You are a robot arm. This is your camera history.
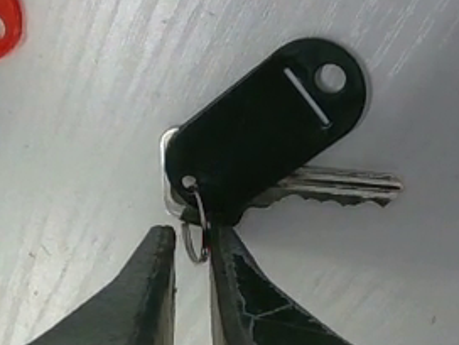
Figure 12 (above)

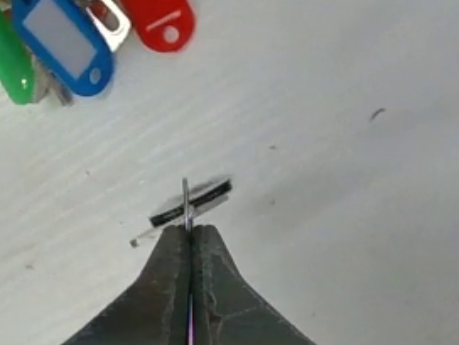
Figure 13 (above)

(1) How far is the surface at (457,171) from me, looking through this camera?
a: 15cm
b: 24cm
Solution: b
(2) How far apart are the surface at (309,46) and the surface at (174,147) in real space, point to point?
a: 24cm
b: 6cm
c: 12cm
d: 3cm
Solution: b
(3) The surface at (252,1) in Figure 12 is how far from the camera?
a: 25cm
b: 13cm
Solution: b
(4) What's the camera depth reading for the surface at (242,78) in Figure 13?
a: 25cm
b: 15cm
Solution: a
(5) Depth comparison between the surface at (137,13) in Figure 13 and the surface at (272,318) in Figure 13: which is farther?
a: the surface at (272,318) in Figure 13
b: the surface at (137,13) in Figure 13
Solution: b
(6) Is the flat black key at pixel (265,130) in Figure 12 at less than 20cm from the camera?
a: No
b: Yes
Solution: b
